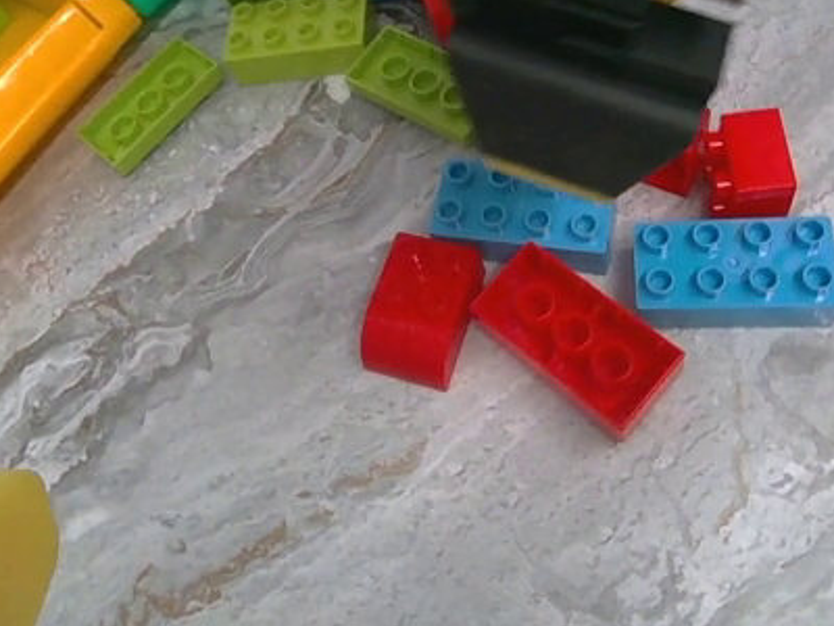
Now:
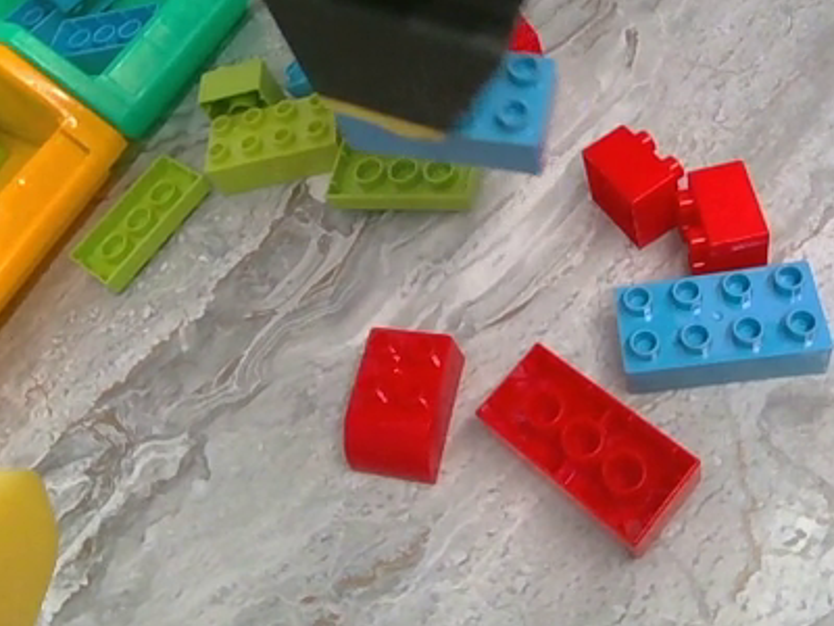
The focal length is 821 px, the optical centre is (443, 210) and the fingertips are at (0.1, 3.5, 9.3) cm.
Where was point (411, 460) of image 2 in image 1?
[428, 368]
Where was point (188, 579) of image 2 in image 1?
[187, 464]
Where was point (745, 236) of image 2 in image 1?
[772, 186]
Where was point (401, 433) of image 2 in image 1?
[420, 341]
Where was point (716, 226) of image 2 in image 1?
[743, 172]
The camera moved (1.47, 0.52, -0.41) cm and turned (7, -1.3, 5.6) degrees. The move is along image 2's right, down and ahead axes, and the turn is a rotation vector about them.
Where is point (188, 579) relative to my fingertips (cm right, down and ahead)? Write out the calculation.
Match in image 1: (187, 464)
Lens distortion: small
Corrected for the turn = (187, 464) rotated by (-7, 1.3, -5.6) degrees = (227, 601)
Shift in x = 227 − 188 = 39 px
Pixels from centre = 227 − 443 = -216 px
Depth = (focal length × move right − pixels from centre × move ahead) ÷ shift = (821 × 1.47 − (-216) × (-0.41)) ÷ 39 = (1206.87 − 88.56) ÷ 39 = 1118.31 ÷ 39 = 28.7 cm
Right of the camera = (x − centre x) × depth ÷ focal length = (188 − 443) × 28.7 ÷ 821 = -8.9 cm
Down from the camera = (y − centre y) × depth ÷ focal length = (579 − 210) × 28.7 ÷ 821 = 12.9 cm
From the fingertips = (right, down, depth) − fingertips = (-8.9, 12.9, 28.7) − (0.1, 3.5, 9.3) = (-9.0, 9.4, 19.4) cm
Between the fingers? no
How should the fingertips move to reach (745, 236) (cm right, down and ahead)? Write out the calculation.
Match in image 1: (772, 186)
Lens distortion: small
Corrected for the turn = (772, 186) rotated by (-7, 1.3, -5.6) degrees = (795, 253)
Shift in x = 795 − 745 = 50 px
Pixels from centre = 795 − 443 = 352 px
Depth = (focal length × move right − pixels from centre × move ahead) ÷ shift = (821 × 1.47 − 352 × (-0.41)) ÷ 50 = (1206.87 − (-144.32)) ÷ 50 = 1351.19 ÷ 50 = 27.0 cm
Right of the camera = (x − centre x) × depth ÷ focal length = (745 − 443) × 27.0 ÷ 821 = 9.9 cm
Down from the camera = (y − centre y) × depth ÷ focal length = (236 − 210) × 27.0 ÷ 821 = 0.9 cm
From the fingertips = (right, down, depth) − fingertips = (9.9, 0.9, 27.0) − (0.1, 3.5, 9.3) = (9.8, -2.6, 17.7) cm
Between the fingers? no
